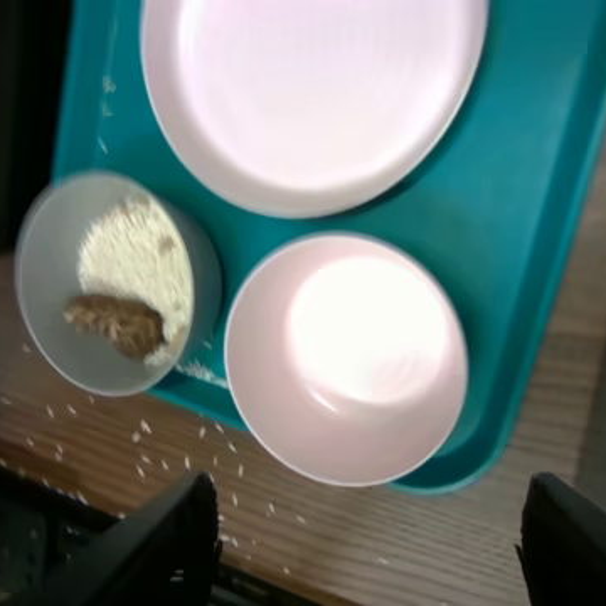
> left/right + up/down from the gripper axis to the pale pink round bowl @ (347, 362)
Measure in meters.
0.012 m left / 0.082 m down
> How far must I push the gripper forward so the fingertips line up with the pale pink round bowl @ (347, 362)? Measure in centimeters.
18.3 cm
